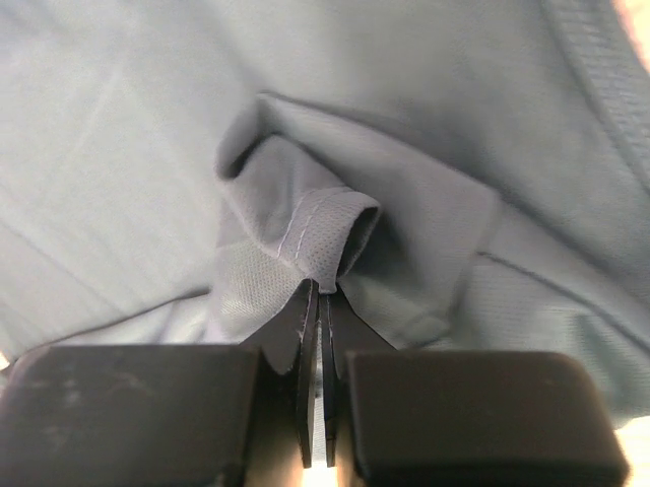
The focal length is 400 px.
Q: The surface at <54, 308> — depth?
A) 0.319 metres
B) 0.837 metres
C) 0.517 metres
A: A
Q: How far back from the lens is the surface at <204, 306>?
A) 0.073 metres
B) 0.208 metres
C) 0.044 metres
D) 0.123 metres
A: B
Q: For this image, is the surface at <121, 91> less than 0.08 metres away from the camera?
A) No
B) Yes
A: A
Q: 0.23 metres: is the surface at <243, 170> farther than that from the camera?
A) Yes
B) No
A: B
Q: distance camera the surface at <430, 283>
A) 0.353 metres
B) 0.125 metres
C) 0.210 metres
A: B
